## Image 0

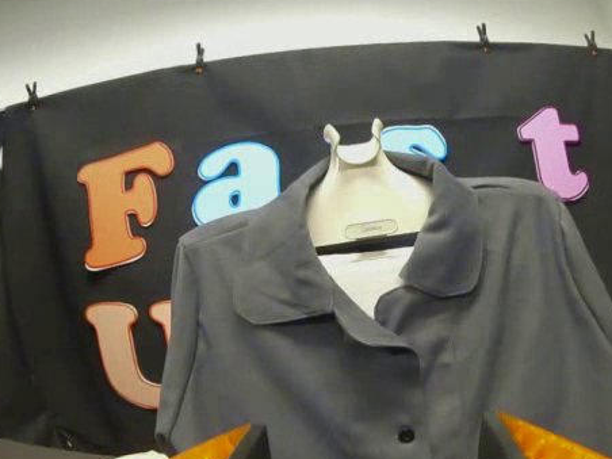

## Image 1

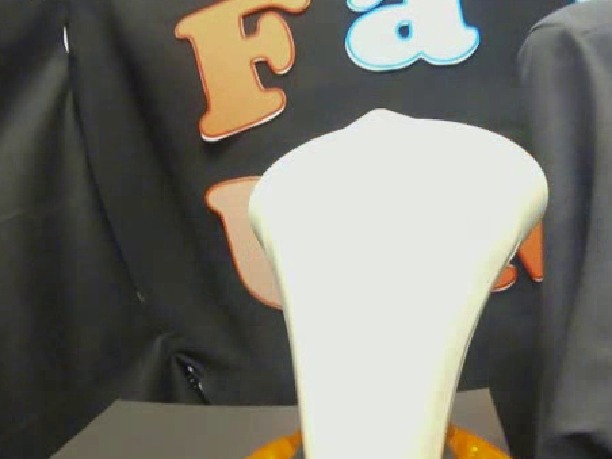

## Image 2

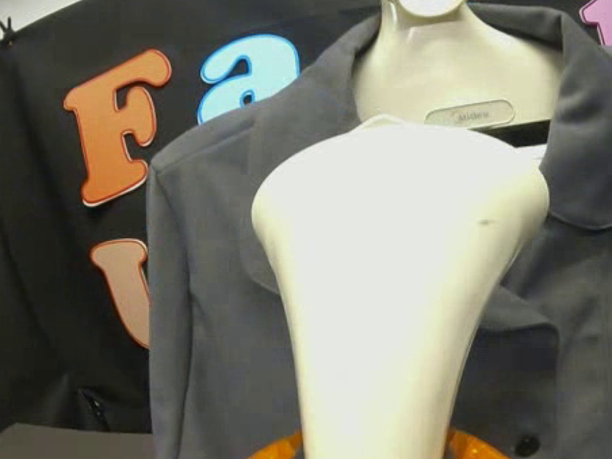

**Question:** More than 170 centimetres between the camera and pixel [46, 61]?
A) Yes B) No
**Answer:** B)

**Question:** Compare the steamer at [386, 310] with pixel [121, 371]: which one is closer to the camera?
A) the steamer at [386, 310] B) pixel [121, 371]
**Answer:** A)

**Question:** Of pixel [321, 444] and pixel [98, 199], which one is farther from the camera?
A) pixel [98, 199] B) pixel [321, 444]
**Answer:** A)

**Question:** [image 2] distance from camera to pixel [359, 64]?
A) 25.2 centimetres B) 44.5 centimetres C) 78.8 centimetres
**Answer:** A)

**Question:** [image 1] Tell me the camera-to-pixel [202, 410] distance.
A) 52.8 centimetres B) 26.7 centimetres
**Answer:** A)

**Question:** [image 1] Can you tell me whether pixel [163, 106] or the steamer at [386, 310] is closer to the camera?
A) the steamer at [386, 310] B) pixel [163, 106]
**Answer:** A)

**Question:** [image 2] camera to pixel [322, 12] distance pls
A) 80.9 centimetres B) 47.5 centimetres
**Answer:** A)

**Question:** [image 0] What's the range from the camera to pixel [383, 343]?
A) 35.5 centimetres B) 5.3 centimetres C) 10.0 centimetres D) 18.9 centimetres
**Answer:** A)

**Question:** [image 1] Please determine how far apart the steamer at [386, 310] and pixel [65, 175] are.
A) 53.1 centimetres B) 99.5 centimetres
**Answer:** B)

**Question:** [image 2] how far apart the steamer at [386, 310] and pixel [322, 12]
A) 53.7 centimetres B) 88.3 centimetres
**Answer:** B)

